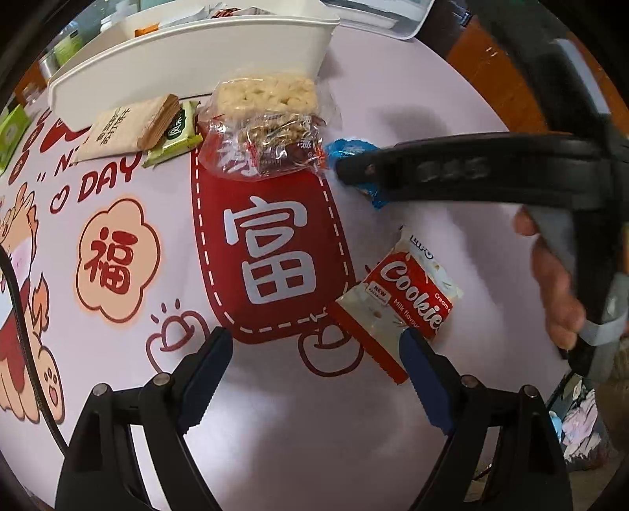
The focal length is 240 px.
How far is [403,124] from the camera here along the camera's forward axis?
0.695 feet

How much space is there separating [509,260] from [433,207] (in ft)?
0.36

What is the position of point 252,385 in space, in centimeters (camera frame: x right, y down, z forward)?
(-3.4, 6.7, 12.2)

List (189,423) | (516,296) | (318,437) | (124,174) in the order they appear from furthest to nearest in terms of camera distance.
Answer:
(516,296) > (124,174) > (318,437) > (189,423)

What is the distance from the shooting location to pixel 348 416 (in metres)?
0.13

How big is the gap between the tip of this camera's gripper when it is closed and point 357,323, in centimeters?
2.7

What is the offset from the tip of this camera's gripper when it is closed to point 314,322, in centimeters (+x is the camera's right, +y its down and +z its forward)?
(0.1, -0.2, 0.9)

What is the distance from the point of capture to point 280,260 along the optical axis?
5.74 inches

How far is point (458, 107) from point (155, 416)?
454 millimetres

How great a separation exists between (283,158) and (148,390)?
5.92 inches

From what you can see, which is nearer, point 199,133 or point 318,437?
point 318,437

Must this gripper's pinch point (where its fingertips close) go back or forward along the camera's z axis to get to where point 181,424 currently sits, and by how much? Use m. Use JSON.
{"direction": "back", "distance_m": 0.074}

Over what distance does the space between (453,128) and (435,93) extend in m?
0.09

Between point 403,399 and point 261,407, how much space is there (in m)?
0.09

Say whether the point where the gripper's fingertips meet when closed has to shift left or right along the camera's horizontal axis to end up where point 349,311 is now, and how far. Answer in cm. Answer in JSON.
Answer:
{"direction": "right", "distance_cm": 2.2}

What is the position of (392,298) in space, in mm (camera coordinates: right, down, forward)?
(47, 19, 136)

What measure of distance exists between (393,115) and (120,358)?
12.65 inches

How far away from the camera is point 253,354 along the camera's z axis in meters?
0.13

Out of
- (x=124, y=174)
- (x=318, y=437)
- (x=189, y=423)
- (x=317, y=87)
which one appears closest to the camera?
(x=189, y=423)

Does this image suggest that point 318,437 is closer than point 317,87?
Yes

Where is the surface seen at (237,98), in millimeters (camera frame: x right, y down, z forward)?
(-59, -131, 148)

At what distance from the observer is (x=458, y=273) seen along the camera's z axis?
0.17 metres

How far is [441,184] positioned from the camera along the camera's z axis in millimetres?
65

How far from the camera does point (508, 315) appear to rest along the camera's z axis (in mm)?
170

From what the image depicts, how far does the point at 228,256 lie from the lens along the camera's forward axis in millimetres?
141

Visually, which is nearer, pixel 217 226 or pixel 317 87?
pixel 217 226

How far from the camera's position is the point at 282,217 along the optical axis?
15.4 centimetres
